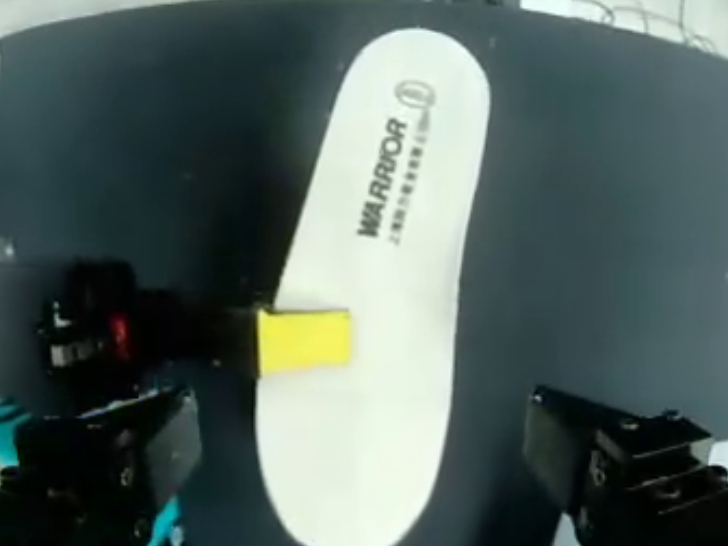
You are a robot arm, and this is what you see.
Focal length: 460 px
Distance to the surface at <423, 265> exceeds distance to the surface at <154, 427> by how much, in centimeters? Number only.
10.6
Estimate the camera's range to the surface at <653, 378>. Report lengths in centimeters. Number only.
34.3
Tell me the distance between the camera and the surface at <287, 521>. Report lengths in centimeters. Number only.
19.0
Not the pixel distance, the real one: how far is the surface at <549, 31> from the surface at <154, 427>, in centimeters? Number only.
37.9
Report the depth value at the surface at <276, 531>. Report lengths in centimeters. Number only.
40.0
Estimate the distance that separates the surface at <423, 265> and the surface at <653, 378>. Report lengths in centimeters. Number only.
29.8
